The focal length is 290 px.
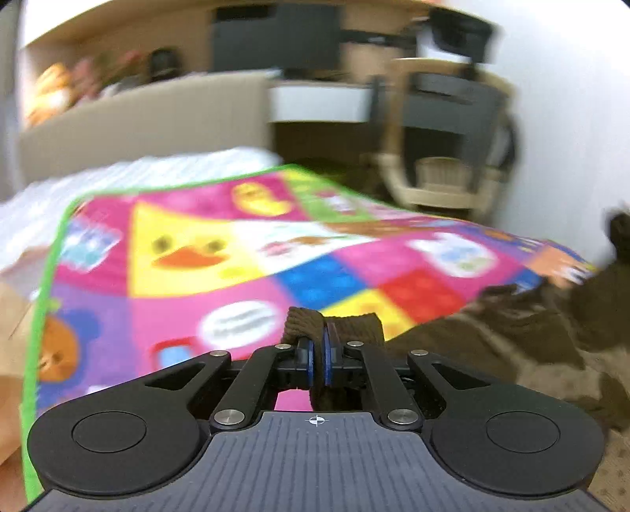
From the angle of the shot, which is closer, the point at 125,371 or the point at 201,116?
the point at 125,371

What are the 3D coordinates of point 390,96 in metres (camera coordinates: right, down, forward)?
(0.224, -0.499, 0.787)

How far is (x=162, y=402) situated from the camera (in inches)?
2.37

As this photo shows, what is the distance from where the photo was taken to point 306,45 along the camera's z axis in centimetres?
121.5

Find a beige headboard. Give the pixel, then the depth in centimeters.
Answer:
[150,118], 97.8 centimeters

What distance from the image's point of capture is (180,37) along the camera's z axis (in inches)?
45.02

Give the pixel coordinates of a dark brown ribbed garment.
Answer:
(492, 339)

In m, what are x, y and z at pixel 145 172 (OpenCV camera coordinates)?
(-0.599, -0.304, 0.873)

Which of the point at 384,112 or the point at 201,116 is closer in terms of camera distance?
the point at 384,112

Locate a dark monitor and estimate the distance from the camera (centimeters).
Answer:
(276,39), 117.9 centimeters

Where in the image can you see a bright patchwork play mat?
(205, 252)

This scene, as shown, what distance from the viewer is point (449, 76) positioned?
0.689 metres

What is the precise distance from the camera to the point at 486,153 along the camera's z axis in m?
0.892

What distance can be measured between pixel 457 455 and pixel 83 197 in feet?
1.645

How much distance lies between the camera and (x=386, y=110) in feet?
2.714

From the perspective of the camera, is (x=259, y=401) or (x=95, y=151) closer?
(x=259, y=401)

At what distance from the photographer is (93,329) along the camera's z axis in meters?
0.232

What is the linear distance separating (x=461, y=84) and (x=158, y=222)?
89.0cm

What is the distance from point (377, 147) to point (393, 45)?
3.165ft

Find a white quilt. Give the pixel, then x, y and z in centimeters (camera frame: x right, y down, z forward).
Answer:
[130,173], at (-67.1, -30.7, 87.6)

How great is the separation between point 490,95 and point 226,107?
0.962 metres

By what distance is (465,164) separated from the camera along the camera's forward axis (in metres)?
0.913
